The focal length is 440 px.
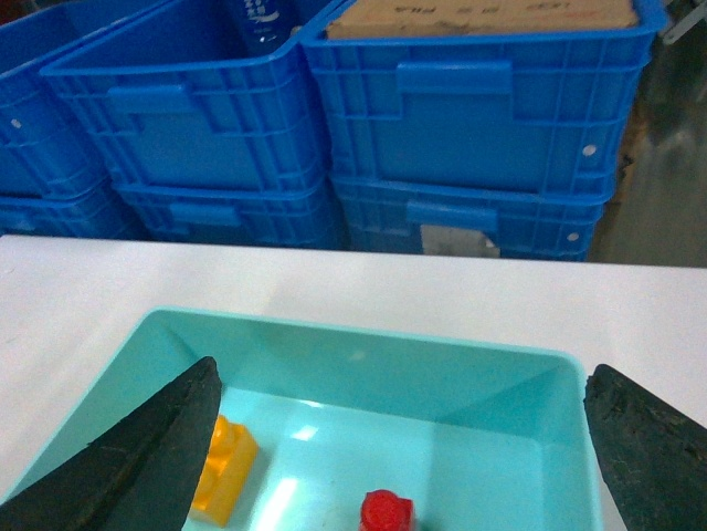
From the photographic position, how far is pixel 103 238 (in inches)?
25.60

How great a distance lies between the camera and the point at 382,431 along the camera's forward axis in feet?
1.155

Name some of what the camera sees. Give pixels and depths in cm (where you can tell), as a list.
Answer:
- red block (386, 516): 25.9 cm
- blue box (365, 337)

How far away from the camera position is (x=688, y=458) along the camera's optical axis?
0.237 feet

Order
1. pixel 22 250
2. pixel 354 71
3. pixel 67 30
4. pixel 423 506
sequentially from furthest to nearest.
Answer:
pixel 67 30
pixel 22 250
pixel 354 71
pixel 423 506

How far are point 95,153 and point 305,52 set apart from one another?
35.0 centimetres

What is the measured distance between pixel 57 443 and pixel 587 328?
1.379 ft

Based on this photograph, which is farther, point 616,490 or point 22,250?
point 22,250

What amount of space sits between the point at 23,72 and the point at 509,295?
1.965ft

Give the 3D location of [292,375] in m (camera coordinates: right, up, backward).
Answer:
(-0.056, -0.080, -0.360)

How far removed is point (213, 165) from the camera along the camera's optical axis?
54.0cm

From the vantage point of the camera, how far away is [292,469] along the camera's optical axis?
341 millimetres

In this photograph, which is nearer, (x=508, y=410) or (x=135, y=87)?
(x=508, y=410)

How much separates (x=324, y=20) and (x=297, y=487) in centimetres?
46.4

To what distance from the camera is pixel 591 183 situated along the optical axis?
17.46 inches

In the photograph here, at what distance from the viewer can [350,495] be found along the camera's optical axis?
321mm

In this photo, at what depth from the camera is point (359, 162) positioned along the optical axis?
516 mm

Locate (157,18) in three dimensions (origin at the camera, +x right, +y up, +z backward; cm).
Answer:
(-30.4, 38.7, -65.8)
